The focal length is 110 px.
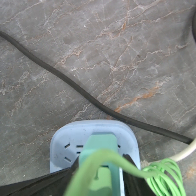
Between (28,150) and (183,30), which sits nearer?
(183,30)

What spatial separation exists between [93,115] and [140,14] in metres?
0.14

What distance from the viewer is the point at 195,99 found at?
0.13m

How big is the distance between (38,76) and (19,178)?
0.460 ft

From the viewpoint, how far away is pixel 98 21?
148 mm

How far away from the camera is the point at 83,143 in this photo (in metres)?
0.12

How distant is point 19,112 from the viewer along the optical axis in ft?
0.55

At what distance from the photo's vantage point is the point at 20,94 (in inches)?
6.57

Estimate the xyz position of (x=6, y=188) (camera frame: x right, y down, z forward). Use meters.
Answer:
(-0.077, 0.071, 0.097)

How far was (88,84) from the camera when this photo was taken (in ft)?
0.49

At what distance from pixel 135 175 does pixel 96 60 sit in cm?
12.4

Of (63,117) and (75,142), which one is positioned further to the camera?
(63,117)

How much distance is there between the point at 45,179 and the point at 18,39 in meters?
0.18

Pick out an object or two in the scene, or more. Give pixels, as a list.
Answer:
- black cable (68, 81)

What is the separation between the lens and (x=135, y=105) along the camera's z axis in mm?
138

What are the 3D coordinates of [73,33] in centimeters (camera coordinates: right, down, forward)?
(-3.4, -8.3, 15.4)

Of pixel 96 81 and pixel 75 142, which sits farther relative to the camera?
pixel 96 81

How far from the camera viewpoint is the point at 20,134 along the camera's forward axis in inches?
6.54
